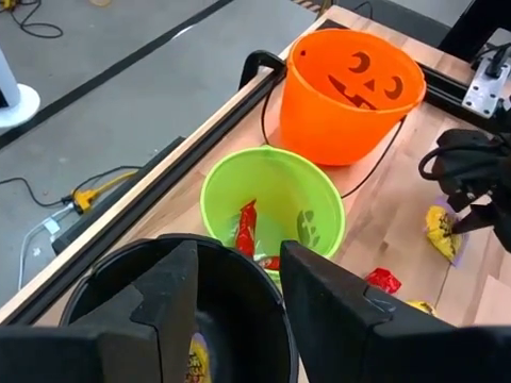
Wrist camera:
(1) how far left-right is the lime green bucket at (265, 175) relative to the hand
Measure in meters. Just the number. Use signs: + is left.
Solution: -0.057
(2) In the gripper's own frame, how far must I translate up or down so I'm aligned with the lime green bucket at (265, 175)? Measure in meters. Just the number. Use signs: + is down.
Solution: 0.063
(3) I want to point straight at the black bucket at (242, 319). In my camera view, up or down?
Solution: down
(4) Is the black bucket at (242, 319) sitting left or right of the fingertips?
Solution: right
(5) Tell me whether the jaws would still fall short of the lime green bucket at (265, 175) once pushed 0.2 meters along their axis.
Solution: yes
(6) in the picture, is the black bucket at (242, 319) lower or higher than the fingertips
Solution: lower
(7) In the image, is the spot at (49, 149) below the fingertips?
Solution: no
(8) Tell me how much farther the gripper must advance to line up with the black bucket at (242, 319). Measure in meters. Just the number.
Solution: 0.183
